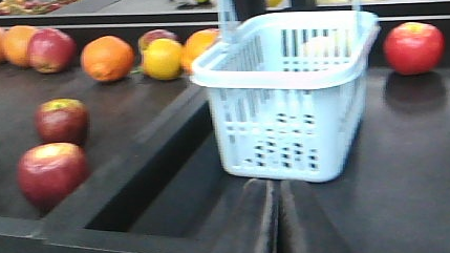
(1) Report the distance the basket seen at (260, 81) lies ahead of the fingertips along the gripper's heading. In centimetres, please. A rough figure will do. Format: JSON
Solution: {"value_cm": 42}
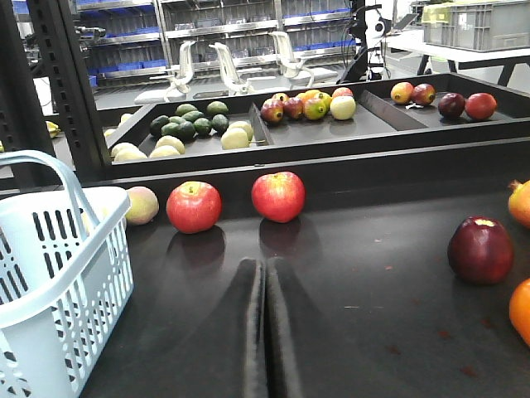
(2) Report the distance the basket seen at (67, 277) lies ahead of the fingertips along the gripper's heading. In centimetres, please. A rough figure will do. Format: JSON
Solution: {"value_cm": 23}
